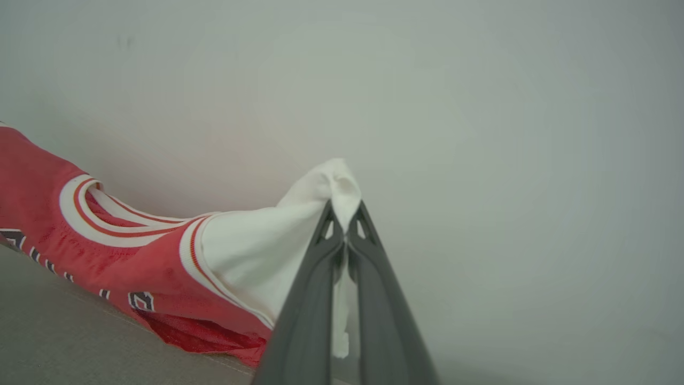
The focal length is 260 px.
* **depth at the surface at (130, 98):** 0.240 m
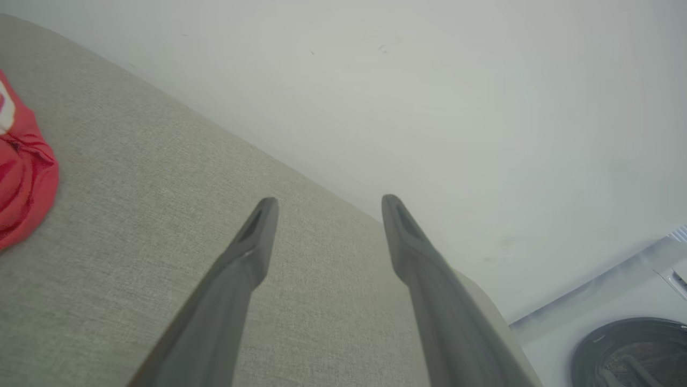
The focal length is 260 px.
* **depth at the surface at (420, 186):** 0.705 m
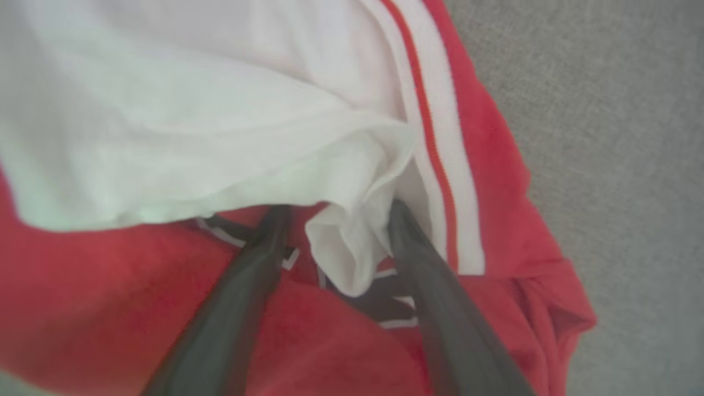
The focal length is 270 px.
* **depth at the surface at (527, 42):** 0.091 m
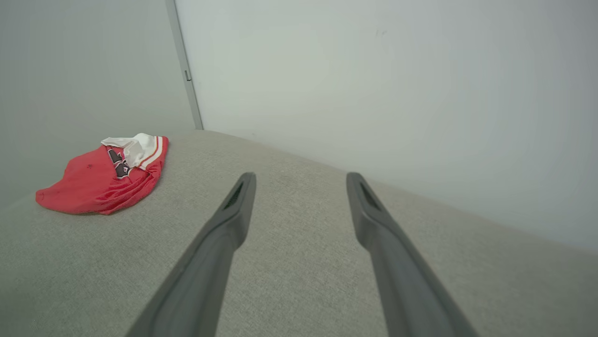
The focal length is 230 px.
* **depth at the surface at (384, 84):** 0.495 m
